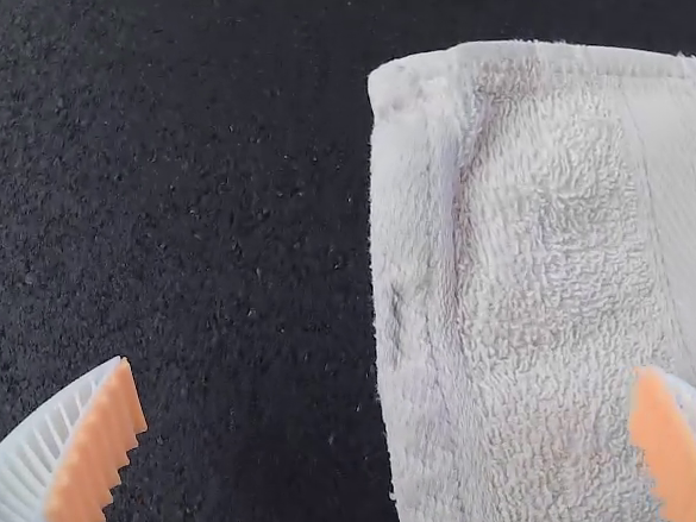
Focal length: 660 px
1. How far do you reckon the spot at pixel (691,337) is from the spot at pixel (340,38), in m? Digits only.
0.111
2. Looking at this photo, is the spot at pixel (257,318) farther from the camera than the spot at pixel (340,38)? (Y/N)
N
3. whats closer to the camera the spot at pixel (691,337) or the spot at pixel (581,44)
spot at pixel (691,337)
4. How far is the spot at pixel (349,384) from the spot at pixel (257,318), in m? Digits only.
0.024
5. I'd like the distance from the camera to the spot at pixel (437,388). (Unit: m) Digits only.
0.130
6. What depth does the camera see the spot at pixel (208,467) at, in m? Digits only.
0.127
